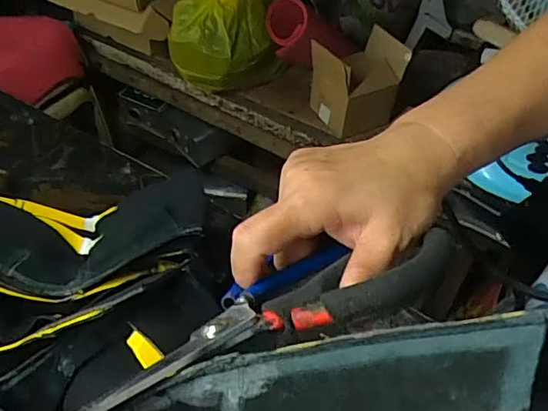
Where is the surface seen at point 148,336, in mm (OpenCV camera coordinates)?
(-93, 97, 383)

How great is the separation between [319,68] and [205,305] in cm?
74.2

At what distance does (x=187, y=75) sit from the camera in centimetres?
116.7

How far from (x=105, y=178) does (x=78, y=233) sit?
0.343 feet

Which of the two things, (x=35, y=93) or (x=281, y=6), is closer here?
(x=281, y=6)

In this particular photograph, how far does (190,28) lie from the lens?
1.071 m

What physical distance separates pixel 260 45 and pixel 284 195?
93.6 cm

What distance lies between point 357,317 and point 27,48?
126.8 centimetres

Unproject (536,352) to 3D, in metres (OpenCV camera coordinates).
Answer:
(0.075, 0.042, 0.148)

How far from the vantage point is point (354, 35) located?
213.2cm

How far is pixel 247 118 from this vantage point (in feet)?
3.941

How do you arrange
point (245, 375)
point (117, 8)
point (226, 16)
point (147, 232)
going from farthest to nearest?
1. point (117, 8)
2. point (226, 16)
3. point (147, 232)
4. point (245, 375)

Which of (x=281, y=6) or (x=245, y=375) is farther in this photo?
(x=281, y=6)

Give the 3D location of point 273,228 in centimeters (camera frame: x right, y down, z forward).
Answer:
(0.0, 1.1, 24.6)

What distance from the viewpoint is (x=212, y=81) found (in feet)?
3.814

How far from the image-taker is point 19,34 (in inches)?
49.22

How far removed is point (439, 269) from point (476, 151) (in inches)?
3.63

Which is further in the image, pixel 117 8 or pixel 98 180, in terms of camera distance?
pixel 117 8

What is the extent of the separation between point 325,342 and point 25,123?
2.102 feet

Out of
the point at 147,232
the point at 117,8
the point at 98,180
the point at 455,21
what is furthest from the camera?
the point at 455,21

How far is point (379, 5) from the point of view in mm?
1992

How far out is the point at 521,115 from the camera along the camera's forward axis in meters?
0.291

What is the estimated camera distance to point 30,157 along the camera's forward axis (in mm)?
655
